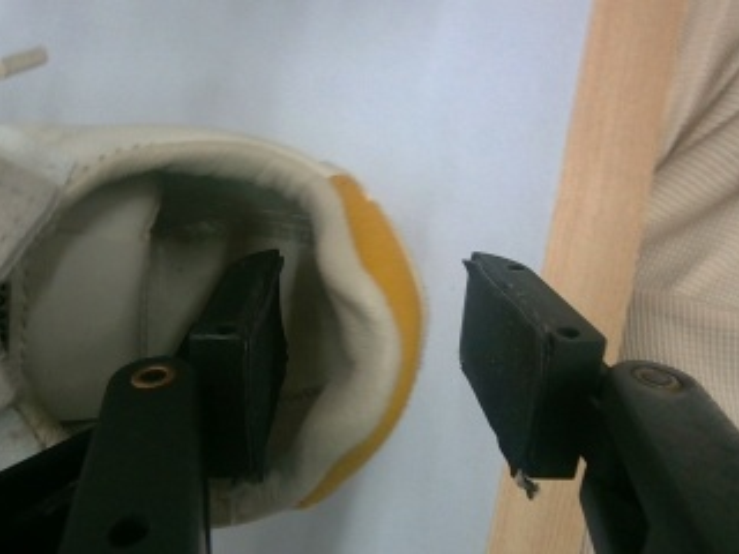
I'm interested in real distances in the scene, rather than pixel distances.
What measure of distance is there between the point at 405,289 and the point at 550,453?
3.8 cm

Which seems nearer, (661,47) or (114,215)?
(114,215)

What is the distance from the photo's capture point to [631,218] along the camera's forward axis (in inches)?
6.76

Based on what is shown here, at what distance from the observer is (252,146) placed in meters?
0.07

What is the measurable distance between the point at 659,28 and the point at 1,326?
205 mm

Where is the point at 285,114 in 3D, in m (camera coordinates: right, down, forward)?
(-0.022, -0.043, 0.130)

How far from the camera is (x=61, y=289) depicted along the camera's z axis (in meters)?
0.08

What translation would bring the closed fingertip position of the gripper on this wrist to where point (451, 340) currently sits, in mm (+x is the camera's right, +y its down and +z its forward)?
(22, 9, 23)

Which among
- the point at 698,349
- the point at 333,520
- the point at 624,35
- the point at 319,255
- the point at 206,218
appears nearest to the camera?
the point at 319,255

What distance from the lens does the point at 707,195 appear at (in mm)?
233

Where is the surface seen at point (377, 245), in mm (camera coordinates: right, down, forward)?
(1, -4, 67)

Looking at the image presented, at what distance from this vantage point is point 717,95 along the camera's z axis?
231mm

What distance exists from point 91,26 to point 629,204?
0.17m

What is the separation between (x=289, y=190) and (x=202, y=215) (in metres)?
0.04

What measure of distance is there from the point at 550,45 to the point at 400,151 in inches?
2.09

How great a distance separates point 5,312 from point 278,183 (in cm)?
4.8

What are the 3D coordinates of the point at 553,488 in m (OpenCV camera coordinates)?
(0.056, 0.065, 0.157)

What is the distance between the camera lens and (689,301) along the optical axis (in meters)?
0.21

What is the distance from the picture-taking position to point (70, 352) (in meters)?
0.08

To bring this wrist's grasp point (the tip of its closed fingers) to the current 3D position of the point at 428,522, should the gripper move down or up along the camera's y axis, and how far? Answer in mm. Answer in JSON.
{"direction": "down", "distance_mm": 60}

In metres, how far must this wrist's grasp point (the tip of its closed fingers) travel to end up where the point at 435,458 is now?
0.05

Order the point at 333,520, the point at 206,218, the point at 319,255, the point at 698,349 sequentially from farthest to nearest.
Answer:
the point at 698,349, the point at 333,520, the point at 206,218, the point at 319,255

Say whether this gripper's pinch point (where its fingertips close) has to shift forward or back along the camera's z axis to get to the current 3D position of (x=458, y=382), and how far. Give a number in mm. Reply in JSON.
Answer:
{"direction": "forward", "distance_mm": 24}

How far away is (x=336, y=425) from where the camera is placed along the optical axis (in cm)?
6.4

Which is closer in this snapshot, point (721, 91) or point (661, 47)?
point (661, 47)

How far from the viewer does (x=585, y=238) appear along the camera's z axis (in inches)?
6.63

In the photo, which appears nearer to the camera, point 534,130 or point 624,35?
point 534,130
